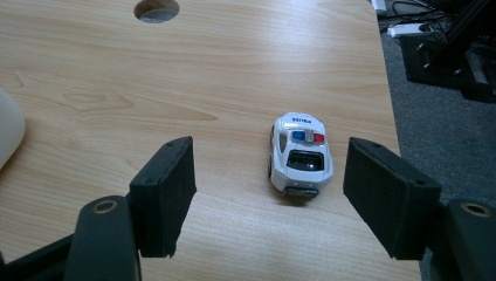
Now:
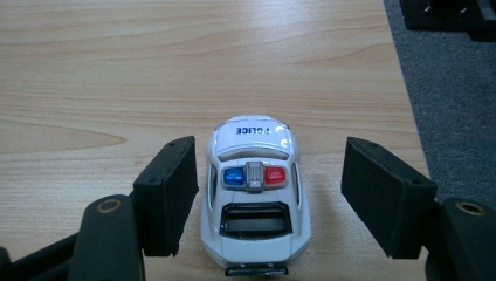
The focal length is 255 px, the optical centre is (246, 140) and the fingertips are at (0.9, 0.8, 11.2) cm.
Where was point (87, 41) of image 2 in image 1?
[189, 55]
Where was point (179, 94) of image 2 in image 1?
[250, 96]
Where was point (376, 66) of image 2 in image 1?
[375, 97]
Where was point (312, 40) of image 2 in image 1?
[336, 75]
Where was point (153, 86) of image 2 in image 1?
[233, 89]
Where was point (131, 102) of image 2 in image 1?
[219, 97]
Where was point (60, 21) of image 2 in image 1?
[170, 40]
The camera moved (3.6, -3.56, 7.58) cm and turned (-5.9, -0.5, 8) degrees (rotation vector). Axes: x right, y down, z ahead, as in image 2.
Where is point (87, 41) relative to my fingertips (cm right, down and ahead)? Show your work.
In image 1: (189, 55)
Lens distortion: small
Corrected for the turn = (189, 55) rotated by (5.9, 0.5, -8) degrees = (176, 34)
Parallax in x = 176 - 87 = 89 px
Pixels from centre = 176 - 246 = -70 px
Depth = (focal length * move right - pixels from centre * move ahead) / parallax = (255 * 3.6 - (-70) * 7.58) / 89 = (918 - (-530.6)) / 89 = 1448.6 / 89 = 16.3 cm
Right of the camera: about -10.3 cm
Down from the camera: about -6.4 cm
Offset = (right, down, depth) - fingertips = (-10.3, -6.4, 16.3) - (0.9, 0.8, 11.2) = (-11.2, -7.2, 5.1) cm
Is that point where the fingertips would close? no
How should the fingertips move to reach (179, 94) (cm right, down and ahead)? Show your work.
In image 1: (250, 96)
Lens distortion: small
Corrected for the turn = (250, 96) rotated by (5.9, 0.5, -8) degrees = (244, 68)
Parallax in x = 244 - 179 = 65 px
Pixels from centre = 244 - 246 = -2 px
Depth = (focal length * move right - pixels from centre * move ahead) / parallax = (255 * 3.6 - (-2) * 7.58) / 65 = (918 - (-15.16)) / 65 = 933.16 / 65 = 14.4 cm
Right of the camera = (x - centre x) * depth / focal length = (179 - 246) * 14.4 / 255 = -3.8 cm
Down from the camera = (y - centre y) * depth / focal length = (94 - 140) * 14.4 / 255 = -2.6 cm
Offset = (right, down, depth) - fingertips = (-3.8, -2.6, 14.4) - (0.9, 0.8, 11.2) = (-4.7, -3.4, 3.2) cm
Is that point where the fingertips would close? no
